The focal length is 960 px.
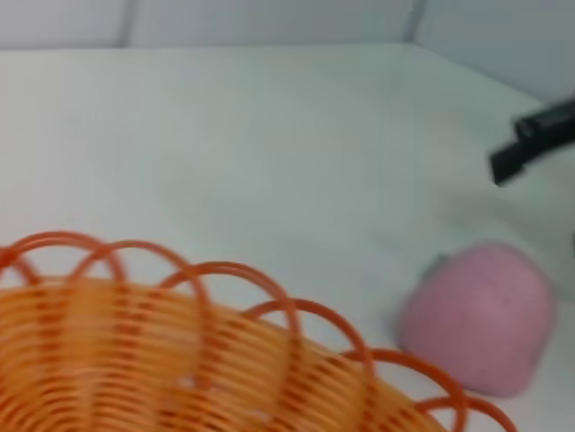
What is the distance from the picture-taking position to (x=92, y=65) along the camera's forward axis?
572 mm

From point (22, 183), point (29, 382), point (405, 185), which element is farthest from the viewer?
point (405, 185)

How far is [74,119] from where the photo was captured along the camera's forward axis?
1.614 feet

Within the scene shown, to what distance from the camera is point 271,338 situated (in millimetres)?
307

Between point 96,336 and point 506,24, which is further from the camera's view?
point 506,24

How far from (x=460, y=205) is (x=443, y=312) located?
19.6 cm

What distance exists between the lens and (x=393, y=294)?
0.420 metres

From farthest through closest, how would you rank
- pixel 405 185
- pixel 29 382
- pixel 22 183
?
pixel 405 185 → pixel 22 183 → pixel 29 382

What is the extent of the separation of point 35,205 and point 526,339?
7.96 inches

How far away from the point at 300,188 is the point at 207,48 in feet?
0.719

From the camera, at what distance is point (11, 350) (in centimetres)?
28.2

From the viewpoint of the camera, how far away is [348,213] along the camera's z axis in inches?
19.16

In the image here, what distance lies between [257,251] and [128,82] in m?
0.191

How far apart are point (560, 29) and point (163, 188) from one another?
0.502 m

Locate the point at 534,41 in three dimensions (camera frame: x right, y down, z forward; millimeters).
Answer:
(220, -155, 839)

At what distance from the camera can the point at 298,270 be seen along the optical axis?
1.356 feet

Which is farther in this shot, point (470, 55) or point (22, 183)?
point (470, 55)

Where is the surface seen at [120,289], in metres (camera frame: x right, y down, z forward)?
(-0.052, 0.023, 0.304)

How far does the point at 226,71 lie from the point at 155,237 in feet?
0.852

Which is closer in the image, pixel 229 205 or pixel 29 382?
pixel 29 382

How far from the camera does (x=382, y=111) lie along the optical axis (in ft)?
2.187

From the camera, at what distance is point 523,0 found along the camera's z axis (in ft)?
2.740

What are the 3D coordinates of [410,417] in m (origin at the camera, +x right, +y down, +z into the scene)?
(0.037, 0.061, 0.291)
